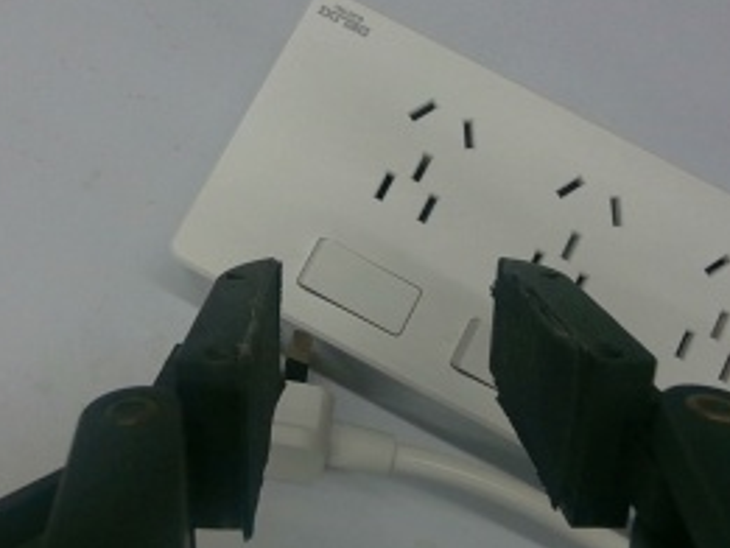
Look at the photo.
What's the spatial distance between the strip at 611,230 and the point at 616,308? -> Straight line: 0.8 in.
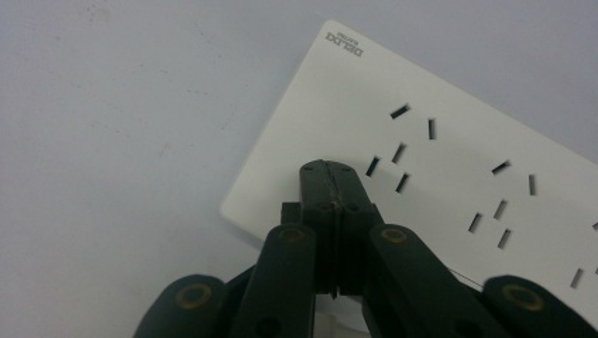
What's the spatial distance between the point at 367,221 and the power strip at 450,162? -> Straight line: 2.3 in.
